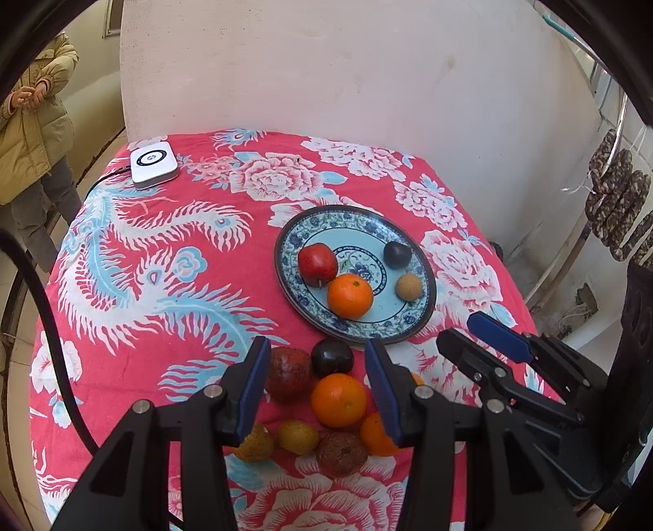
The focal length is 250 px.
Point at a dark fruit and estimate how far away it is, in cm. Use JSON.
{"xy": [398, 255], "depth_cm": 21.9}
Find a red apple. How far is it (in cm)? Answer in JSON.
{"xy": [316, 260], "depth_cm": 18.2}
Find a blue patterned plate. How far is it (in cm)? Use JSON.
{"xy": [354, 233], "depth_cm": 24.7}
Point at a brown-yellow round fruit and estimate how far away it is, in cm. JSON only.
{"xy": [296, 436], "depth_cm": 11.9}
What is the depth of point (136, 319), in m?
0.151
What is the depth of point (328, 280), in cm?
18.8
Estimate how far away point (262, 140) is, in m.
0.327
